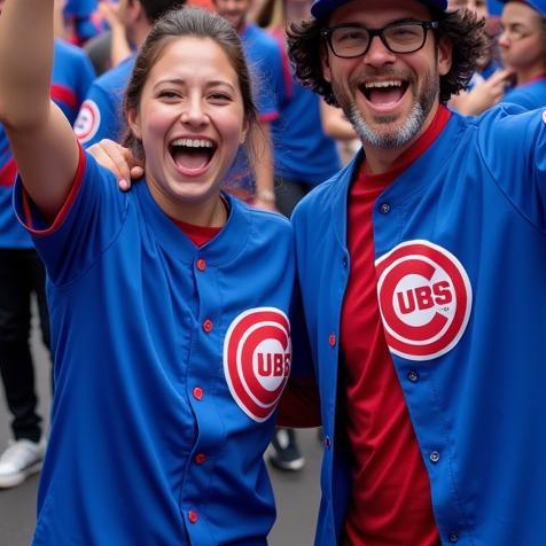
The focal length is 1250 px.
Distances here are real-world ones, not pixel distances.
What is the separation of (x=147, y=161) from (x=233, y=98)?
0.22 m

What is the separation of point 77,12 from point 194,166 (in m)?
10.1

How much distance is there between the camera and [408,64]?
7.88 feet

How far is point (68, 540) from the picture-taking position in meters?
2.45

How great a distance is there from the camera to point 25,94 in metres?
2.16

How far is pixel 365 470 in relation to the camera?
243 cm

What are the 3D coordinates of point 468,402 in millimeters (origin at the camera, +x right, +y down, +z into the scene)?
(349, 229, 2261)

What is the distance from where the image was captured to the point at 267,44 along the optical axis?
21.3ft

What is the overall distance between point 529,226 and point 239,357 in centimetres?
63

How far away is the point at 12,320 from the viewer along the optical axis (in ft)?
19.8

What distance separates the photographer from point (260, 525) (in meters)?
2.54

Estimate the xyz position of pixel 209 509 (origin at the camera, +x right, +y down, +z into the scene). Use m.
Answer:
(-0.12, 0.45, 2.45)

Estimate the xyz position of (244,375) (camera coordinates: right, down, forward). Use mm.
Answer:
(-55, 199, 2474)

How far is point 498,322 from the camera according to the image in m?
2.26

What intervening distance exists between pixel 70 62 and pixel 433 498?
4.33 meters

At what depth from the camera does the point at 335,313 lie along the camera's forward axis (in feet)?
7.88

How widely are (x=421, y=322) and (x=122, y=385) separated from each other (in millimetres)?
583

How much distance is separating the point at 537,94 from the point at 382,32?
2.82 meters

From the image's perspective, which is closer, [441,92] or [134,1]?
[441,92]

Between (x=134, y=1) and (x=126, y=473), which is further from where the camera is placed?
(x=134, y=1)
